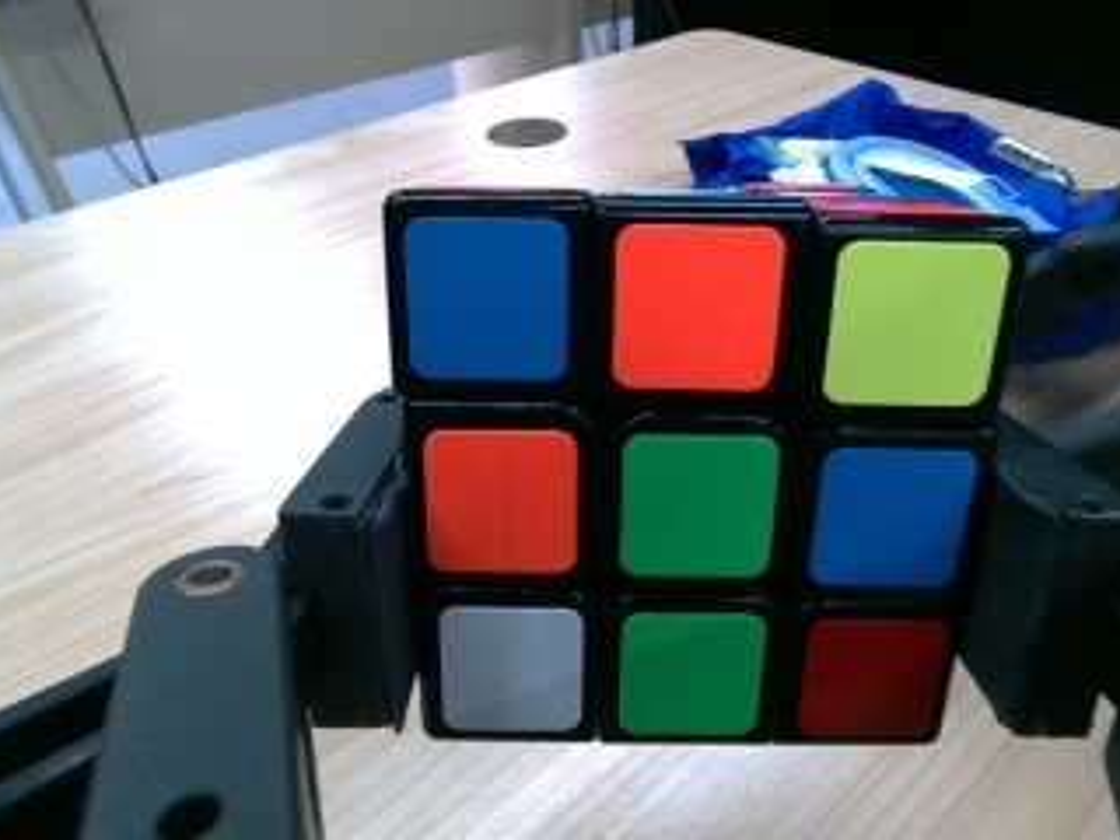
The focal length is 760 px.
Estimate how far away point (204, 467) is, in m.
0.246
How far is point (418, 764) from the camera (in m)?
0.171
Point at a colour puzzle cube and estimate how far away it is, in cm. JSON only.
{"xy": [698, 365], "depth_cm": 7.9}
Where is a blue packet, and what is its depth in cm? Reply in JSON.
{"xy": [876, 145], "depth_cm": 33.1}
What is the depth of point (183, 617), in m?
0.065
